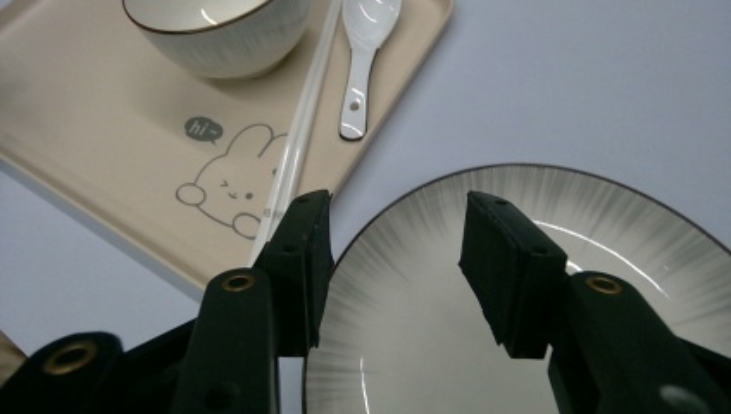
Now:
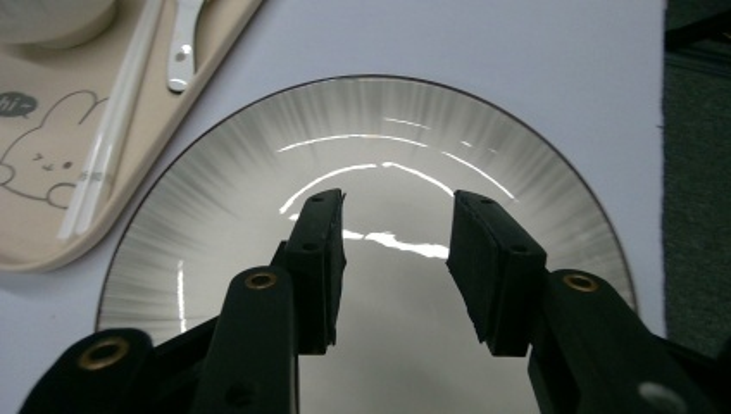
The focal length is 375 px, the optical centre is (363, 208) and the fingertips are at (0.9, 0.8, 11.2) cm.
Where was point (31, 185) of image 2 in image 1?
[220, 210]
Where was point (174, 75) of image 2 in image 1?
[348, 122]
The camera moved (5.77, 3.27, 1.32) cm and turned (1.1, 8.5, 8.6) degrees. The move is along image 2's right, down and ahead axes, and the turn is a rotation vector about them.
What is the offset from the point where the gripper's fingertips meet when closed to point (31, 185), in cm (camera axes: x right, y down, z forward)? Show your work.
Match in image 1: (220, 210)
Lens distortion: small
Corrected for the turn = (220, 210) rotated by (-1.1, -8.5, -8.6) degrees = (155, 245)
Parallax in x = 155 - 31 = 124 px
Pixels from centre = 155 - 363 = -208 px
Depth = (focal length * move right - pixels from centre * move ahead) / parallax = (375 * 5.77 - (-208) * 1.32) / 124 = (2163.75 - (-274.56)) / 124 = 2438.31 / 124 = 19.7 cm
Right of the camera ≈ -17.6 cm
Down from the camera ≈ -1.2 cm
From the fingertips = (right, down, depth) - fingertips = (-17.6, -1.2, 19.7) - (0.9, 0.8, 11.2) = (-18.5, -2.0, 8.5) cm
Between the fingers? no
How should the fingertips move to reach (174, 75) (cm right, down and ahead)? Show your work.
Match in image 1: (348, 122)
Lens distortion: small
Corrected for the turn = (348, 122) rotated by (-1.1, -8.5, -8.6) degrees = (279, 135)
Parallax in x = 279 - 174 = 105 px
Pixels from centre = 279 - 363 = -84 px
Depth = (focal length * move right - pixels from centre * move ahead) / parallax = (375 * 5.77 - (-84) * 1.32) / 105 = (2163.75 - (-110.88)) / 105 = 2274.63 / 105 = 21.7 cm
Right of the camera = (x - centre x) * depth / focal length = (174 - 363) * 21.7 / 375 = -10.9 cm
Down from the camera = (y - centre y) * depth / focal length = (75 - 208) * 21.7 / 375 = -7.7 cm
From the fingertips = (right, down, depth) - fingertips = (-10.9, -7.7, 21.7) - (0.9, 0.8, 11.2) = (-11.8, -8.5, 10.5) cm
Between the fingers? no
